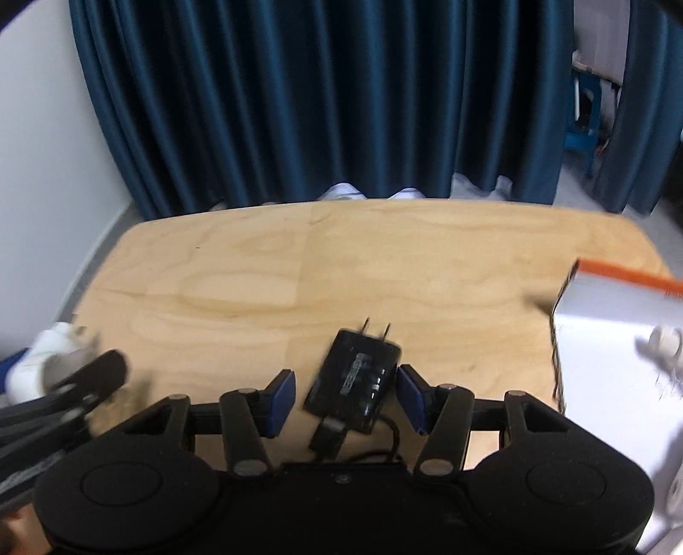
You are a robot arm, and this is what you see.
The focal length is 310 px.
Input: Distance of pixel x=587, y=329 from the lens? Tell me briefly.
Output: Somewhere near 164 millimeters.
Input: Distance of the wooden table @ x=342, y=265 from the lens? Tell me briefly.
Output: Somewhere near 226 millimeters.
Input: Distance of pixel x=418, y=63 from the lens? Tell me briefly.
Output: Somewhere near 608 millimeters.
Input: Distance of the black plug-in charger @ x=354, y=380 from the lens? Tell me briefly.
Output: Somewhere near 146 millimeters.
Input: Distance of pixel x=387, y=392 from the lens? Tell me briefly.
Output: Somewhere near 154 millimeters.
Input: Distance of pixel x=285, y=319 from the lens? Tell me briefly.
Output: Somewhere near 200 millimeters.
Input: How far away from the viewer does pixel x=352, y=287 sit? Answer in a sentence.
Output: I'd say 211 millimeters.
